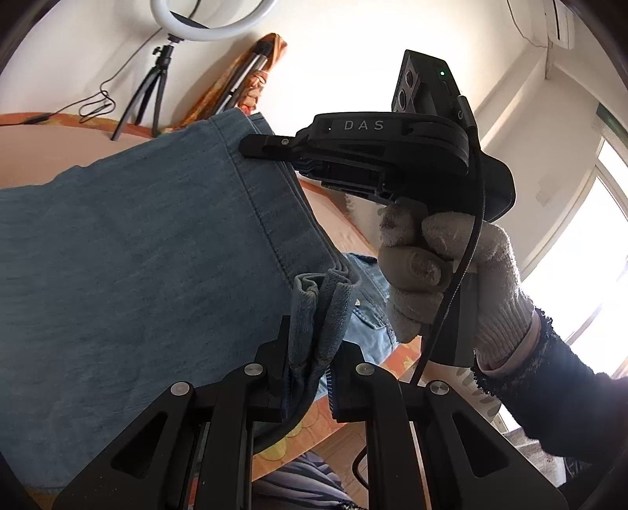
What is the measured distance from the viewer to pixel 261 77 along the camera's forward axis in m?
0.369

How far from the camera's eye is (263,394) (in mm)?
69

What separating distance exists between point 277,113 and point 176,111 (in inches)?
10.25

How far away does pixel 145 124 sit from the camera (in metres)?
0.372

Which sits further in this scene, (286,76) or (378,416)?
(286,76)

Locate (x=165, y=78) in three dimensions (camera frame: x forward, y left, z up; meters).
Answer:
(0.319, 0.292, 0.370)

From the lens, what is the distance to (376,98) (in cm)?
64.5

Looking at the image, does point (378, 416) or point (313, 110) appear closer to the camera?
point (378, 416)

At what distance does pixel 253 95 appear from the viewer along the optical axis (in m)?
0.387

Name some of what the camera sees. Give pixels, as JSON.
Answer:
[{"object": "pants", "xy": [322, 306]}]

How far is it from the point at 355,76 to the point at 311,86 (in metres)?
0.152

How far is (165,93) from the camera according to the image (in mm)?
347

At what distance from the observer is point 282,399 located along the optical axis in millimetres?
67

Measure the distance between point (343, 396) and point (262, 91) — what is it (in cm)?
61.7

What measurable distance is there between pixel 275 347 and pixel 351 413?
0.128ft

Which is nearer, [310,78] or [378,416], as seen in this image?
[378,416]

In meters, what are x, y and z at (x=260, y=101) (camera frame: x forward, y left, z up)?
(0.491, 0.120, 0.390)

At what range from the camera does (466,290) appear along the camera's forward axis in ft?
0.386
